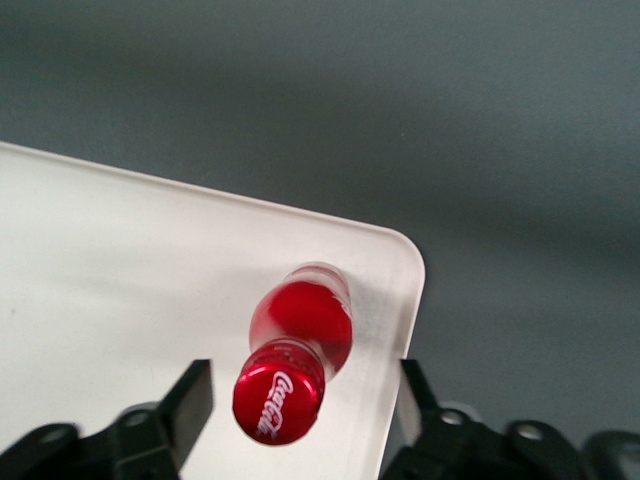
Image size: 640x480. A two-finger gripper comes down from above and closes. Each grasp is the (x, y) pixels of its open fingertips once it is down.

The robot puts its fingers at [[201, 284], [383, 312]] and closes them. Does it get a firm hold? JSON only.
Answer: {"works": false, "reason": "slips"}

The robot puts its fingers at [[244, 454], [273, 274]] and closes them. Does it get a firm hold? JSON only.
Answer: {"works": true}

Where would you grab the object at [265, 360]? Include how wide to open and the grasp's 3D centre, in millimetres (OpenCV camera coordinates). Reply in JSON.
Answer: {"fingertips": [[222, 350], [348, 387]], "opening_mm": 51, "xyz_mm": [-15, 50, 151]}

